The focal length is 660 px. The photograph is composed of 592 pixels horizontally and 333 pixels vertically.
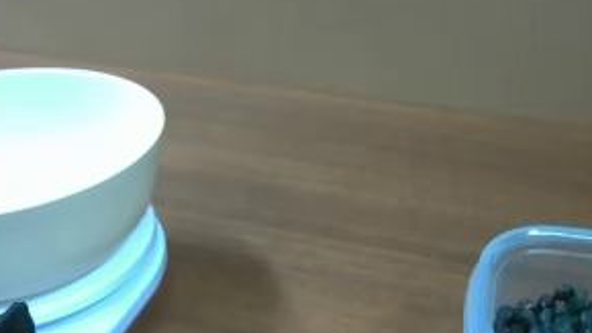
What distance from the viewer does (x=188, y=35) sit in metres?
0.670

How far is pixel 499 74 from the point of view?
59.0cm

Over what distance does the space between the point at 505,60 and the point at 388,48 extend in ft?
0.354

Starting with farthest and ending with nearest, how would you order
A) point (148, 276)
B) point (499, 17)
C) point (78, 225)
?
point (499, 17), point (148, 276), point (78, 225)

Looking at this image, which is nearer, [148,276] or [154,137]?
[154,137]

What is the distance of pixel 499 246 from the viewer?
31.5cm

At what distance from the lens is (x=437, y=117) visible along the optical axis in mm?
604

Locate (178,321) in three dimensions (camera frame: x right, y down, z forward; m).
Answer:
(-0.063, 0.084, 0.380)

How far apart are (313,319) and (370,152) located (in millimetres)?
199

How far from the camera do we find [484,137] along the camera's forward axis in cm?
56.8

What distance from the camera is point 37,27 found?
72.3 cm

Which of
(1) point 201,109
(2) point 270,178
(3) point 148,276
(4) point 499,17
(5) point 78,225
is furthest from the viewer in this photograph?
(1) point 201,109

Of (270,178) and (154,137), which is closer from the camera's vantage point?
(154,137)

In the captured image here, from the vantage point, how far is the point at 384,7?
59.2cm

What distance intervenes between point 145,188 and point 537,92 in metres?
0.386

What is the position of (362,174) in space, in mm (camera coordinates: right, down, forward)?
(53, 6, 517)

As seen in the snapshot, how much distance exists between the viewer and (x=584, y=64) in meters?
0.560

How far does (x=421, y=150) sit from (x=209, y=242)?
203 mm

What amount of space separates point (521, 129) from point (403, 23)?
0.145 metres

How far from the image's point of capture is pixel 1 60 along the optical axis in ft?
2.364

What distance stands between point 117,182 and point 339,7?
1.141 ft

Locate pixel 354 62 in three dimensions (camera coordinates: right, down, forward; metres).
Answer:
(0.057, -0.100, 0.629)
